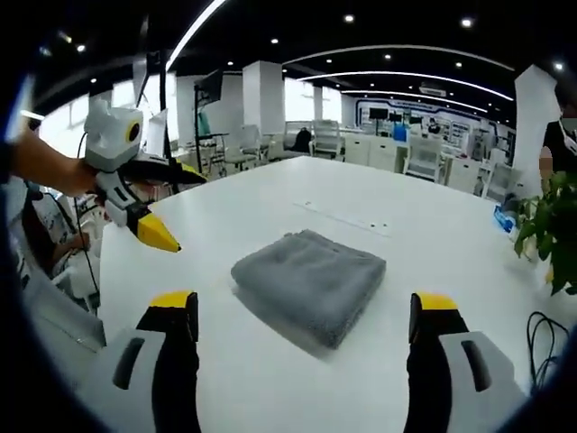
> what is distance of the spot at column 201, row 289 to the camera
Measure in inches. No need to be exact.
11 inches
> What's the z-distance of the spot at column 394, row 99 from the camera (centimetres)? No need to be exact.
535 centimetres
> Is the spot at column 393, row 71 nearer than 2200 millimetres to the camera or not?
no
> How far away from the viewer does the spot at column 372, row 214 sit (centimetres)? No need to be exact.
50 centimetres
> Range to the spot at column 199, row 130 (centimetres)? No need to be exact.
167 centimetres
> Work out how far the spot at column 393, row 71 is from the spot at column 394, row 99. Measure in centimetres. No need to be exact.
190 centimetres
